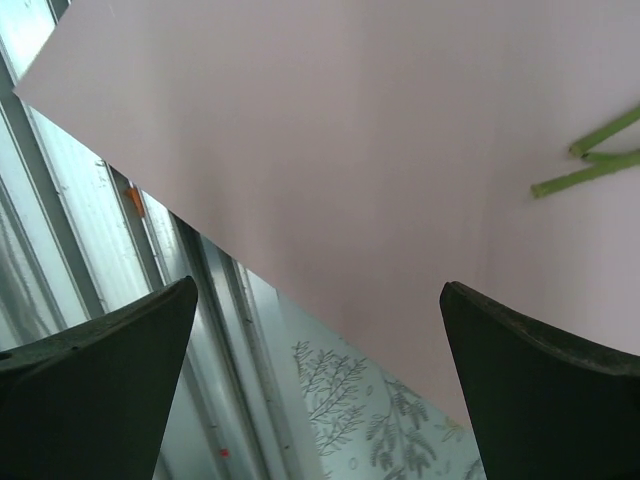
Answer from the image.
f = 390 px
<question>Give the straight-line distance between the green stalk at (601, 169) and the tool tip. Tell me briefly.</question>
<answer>My estimate: 14.7 cm.</answer>
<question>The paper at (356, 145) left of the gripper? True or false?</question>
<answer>false</answer>
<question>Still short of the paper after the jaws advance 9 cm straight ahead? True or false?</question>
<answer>false</answer>
